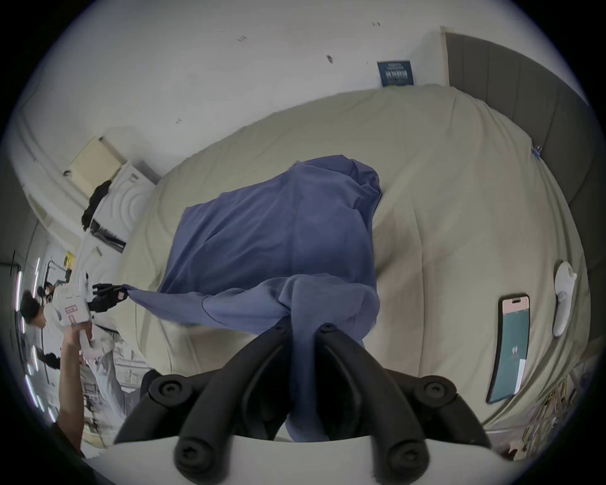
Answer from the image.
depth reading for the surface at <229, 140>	0.78 meters
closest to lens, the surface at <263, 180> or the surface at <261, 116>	the surface at <263, 180>
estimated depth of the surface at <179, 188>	0.73 meters
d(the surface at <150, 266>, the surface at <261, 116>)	0.93 meters
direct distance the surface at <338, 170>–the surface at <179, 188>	0.82 meters
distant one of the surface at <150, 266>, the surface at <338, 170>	the surface at <150, 266>
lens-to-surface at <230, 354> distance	0.26 meters
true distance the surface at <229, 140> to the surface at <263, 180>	0.57 meters
